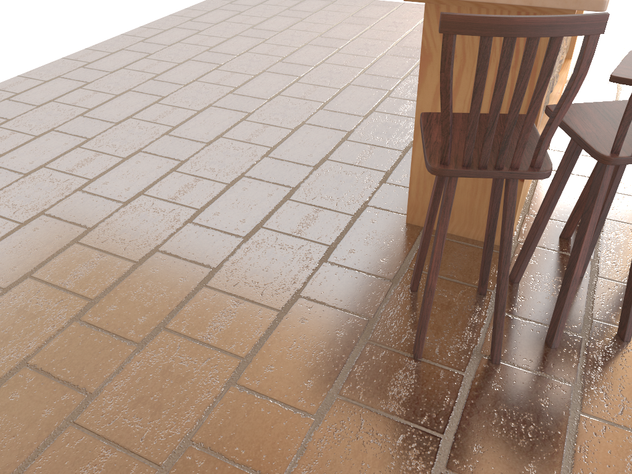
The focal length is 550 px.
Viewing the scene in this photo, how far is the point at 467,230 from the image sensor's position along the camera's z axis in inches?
110

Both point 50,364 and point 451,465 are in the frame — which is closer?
point 451,465

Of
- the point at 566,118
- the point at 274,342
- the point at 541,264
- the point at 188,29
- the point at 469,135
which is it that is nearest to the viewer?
the point at 469,135

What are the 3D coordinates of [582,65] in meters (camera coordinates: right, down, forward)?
(0.69, -0.44, 1.41)

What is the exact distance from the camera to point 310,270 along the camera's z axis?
263 cm

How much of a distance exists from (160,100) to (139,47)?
1.47m

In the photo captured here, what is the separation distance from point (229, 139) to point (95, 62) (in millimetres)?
2245

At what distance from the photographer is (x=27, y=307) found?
8.13ft

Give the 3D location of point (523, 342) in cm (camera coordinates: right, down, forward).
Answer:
(85, 43, 223)

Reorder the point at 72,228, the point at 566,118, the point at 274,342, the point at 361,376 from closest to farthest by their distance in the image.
the point at 566,118 < the point at 361,376 < the point at 274,342 < the point at 72,228

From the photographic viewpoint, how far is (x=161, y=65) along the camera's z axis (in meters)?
5.04

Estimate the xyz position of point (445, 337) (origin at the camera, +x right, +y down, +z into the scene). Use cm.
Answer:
(54, 42, 227)

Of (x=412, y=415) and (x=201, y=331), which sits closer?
(x=412, y=415)

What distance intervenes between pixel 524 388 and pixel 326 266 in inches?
40.8

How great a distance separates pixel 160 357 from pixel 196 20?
506 cm

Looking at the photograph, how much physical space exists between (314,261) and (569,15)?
1.63 metres

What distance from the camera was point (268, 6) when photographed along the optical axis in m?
6.65

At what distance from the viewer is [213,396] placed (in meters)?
2.06

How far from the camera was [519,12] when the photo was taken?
213 cm

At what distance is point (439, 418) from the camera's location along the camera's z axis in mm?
1958

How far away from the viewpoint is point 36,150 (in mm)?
3733

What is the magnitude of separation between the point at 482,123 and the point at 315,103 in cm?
247

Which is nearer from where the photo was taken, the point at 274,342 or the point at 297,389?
the point at 297,389
